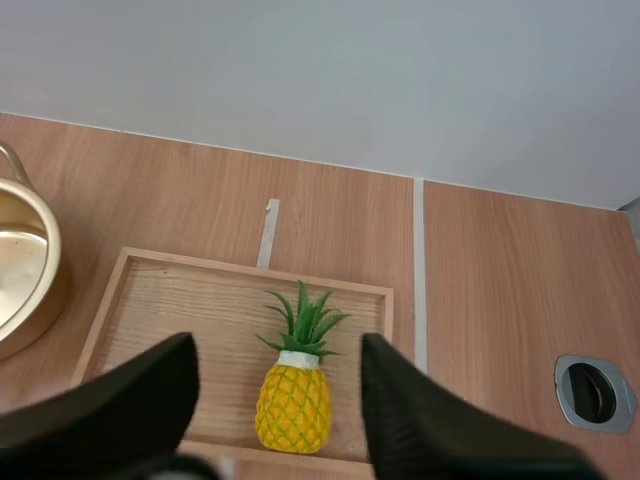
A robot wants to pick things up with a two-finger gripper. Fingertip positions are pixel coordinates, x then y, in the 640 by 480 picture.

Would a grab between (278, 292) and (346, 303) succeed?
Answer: No

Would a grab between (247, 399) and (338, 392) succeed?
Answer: Yes

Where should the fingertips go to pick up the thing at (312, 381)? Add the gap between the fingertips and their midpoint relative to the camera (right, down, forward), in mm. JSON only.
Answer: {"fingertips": [[254, 360], [341, 369]], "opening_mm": 72, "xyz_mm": [-20, 99, 318]}

